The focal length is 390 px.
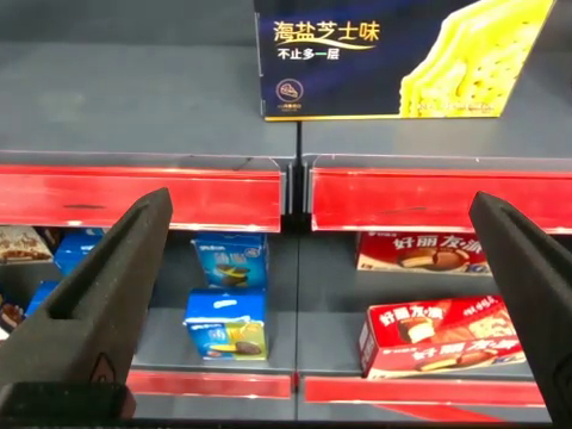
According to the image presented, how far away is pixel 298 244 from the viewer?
0.70 m

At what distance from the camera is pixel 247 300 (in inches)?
20.01

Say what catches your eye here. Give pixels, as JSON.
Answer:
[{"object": "blue box", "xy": [393, 54]}]

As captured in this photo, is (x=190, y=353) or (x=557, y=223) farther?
(x=190, y=353)

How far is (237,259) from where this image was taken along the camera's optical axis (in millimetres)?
586

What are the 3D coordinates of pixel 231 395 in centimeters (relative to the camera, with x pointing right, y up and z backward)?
(-8.4, -28.1, -61.0)

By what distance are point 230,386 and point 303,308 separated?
161mm

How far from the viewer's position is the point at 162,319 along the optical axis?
62.7 cm

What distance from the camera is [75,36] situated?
33.7 centimetres

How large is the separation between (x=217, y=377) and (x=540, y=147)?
0.51 m

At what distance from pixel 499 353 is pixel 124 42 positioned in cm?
57.9

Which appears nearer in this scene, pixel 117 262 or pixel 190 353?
pixel 117 262

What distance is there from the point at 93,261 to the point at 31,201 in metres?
0.21

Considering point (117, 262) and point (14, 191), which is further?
point (14, 191)

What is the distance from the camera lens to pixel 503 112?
26.9 centimetres

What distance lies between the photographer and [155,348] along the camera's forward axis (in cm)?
60.2

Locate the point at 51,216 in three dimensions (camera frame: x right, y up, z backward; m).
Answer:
(-0.155, -0.001, -0.263)

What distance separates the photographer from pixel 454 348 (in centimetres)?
50.7
